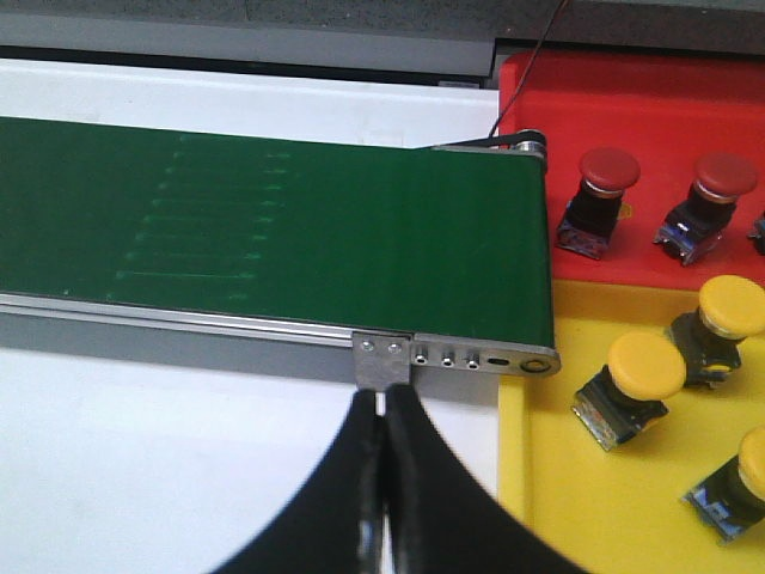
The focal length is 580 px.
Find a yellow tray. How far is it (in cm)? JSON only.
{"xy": [610, 508], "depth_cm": 32.5}
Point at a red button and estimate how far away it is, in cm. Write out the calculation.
Position in the image: (610, 168)
Opposite edges: (580, 169), (640, 169)
Size in pixels = 640 - 580 = 60 px
Actual size: about 3.7 cm
Distance from the camera = focal length * actual size / size in pixels = 580 * 3.7 / 60 = 35.8 cm
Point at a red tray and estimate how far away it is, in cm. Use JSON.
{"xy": [671, 110], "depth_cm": 52.5}
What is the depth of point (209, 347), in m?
0.397
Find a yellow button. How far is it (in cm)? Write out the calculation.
Position in the image: (647, 365)
Opposite edges: (609, 365), (684, 365)
Size in pixels = 684 - 609 = 75 px
Actual size: about 3.6 cm
Distance from the camera = focal length * actual size / size in pixels = 580 * 3.6 / 75 = 27.8 cm
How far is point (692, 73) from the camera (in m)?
0.510
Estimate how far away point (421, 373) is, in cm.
38.1
